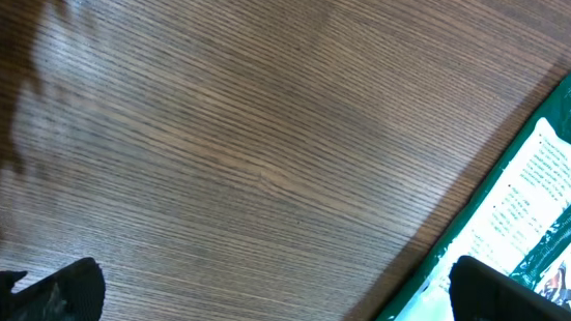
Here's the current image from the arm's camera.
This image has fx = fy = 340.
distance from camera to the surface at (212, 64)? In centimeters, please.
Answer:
It's roughly 16.1 cm from the lens.
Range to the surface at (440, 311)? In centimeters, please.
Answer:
Its depth is about 20.1 cm.
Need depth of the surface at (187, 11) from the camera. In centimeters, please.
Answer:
The camera is 15.5 cm from the surface at (187, 11).
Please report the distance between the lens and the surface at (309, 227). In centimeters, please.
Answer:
It's 18.4 cm away.
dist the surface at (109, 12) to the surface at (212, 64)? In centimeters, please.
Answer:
~5.0 cm
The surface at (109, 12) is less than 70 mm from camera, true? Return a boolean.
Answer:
False
